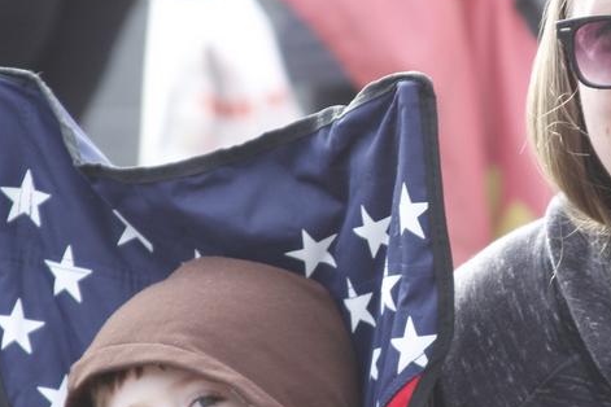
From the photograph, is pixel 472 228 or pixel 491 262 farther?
pixel 472 228

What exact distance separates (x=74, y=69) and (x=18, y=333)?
12.5 ft

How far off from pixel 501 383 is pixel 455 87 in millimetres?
3579

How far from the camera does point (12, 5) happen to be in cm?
810

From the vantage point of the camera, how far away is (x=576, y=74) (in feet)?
14.3

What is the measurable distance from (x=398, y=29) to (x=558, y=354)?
3410mm

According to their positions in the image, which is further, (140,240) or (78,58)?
(78,58)

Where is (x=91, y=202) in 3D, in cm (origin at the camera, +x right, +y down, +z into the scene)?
(-31, 0, 491)

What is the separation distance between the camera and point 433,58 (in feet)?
26.8

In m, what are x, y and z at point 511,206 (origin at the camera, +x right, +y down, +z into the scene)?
(0.53, 0.01, 8.59)

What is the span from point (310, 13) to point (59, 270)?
10.3 feet

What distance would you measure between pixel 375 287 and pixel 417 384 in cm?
46

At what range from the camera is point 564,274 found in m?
4.71

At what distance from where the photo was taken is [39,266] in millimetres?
4863

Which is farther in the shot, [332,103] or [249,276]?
[332,103]

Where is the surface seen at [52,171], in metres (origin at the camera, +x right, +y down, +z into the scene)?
(-0.36, -0.05, 4.86)

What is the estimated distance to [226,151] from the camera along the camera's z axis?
471 cm

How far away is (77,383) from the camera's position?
452 centimetres

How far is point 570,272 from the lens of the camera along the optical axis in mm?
4712

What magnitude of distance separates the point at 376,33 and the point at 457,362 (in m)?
3.20

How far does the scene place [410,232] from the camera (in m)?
4.37
